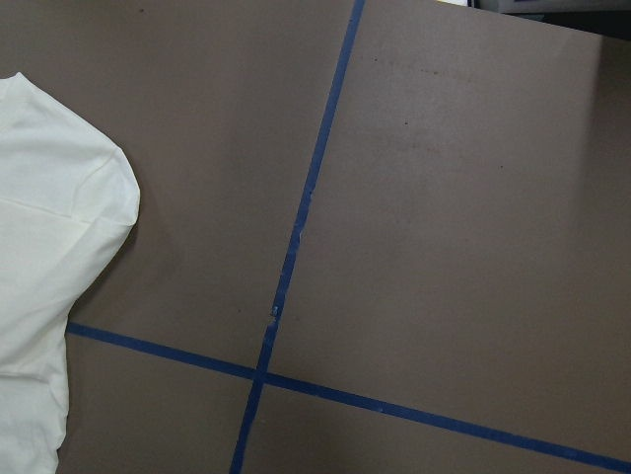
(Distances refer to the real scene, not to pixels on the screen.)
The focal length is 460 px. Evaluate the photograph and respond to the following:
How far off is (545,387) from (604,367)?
5.7 centimetres

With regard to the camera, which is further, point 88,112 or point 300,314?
point 88,112

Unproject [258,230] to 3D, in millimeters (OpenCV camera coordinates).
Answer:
(-55, -5, 430)

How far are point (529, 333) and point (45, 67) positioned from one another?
1.758 ft

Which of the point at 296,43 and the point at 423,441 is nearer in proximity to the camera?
the point at 423,441

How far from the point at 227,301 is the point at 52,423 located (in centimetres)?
18.5

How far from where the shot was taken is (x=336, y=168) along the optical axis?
43.8cm

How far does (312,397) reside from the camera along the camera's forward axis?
1.330 ft

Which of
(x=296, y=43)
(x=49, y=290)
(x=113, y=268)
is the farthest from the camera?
(x=296, y=43)

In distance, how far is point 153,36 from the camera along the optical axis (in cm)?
46.3

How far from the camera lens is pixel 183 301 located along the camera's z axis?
0.42 metres

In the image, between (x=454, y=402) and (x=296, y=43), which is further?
(x=296, y=43)

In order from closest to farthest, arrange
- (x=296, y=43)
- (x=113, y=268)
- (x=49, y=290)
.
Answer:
1. (x=49, y=290)
2. (x=113, y=268)
3. (x=296, y=43)

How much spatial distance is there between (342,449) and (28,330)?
0.29 meters

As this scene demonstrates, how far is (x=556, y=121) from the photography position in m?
0.44

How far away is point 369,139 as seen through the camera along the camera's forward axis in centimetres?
44.2

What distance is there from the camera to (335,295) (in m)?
0.42

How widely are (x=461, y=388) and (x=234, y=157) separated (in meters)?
0.30

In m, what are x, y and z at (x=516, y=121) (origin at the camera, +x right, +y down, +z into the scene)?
(0.193, -0.110, 0.442)

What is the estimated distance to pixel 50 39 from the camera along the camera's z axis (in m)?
0.47

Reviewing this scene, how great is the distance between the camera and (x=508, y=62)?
451 mm

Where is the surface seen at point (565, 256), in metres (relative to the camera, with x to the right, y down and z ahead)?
(0.230, 0.019, 0.421)

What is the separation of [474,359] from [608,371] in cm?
11.9
